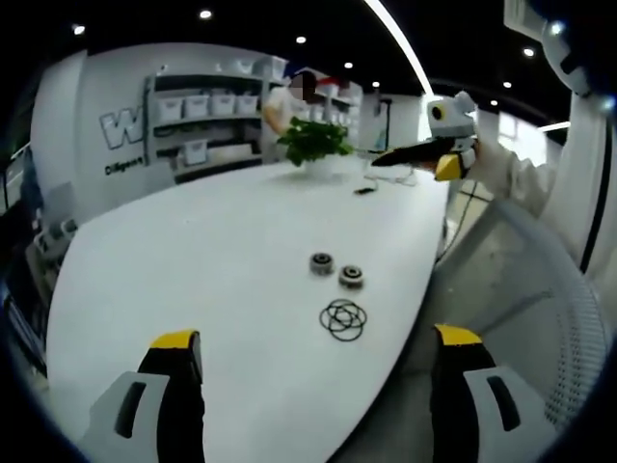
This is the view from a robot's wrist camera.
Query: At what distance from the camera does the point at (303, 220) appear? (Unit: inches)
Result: Approximately 21.0 inches.
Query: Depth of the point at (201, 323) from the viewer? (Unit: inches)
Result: Approximately 9.1 inches.
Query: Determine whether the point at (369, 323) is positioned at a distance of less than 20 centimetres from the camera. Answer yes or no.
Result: No.
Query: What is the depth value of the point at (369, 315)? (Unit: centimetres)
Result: Approximately 26.4 centimetres.
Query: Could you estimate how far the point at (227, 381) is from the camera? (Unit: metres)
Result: Approximately 0.167 metres.
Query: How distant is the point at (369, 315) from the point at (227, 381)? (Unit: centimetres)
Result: Approximately 20.0 centimetres.
